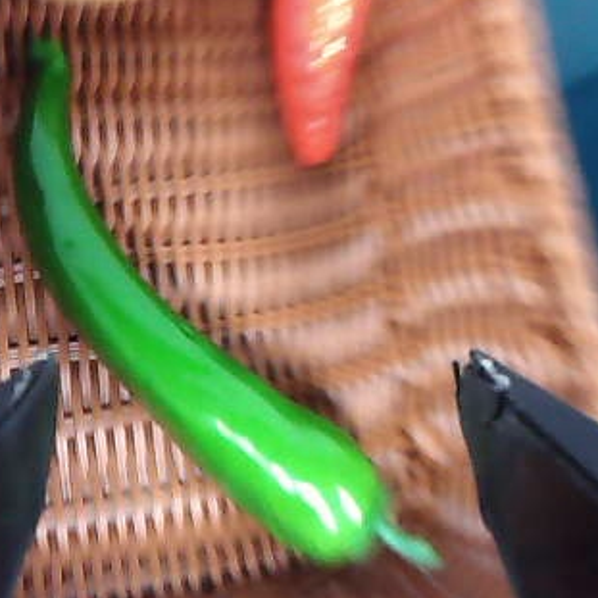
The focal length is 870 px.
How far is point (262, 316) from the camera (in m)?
0.257
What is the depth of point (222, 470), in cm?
21.9
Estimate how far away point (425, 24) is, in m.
0.258
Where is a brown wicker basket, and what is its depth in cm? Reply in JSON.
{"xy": [352, 274], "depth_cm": 26.7}
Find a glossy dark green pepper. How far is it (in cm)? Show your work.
Pixel: (293, 470)
Opposite edges: (21, 125), (347, 560)
Span in pixels = √((347 − 21)² + (560 − 125)²) = 544 px
Physical span ≈ 14.3 cm
Distance from the camera = focal length × physical span ÷ span in pixels = 870 × 14.3 ÷ 544 = 22.9 cm
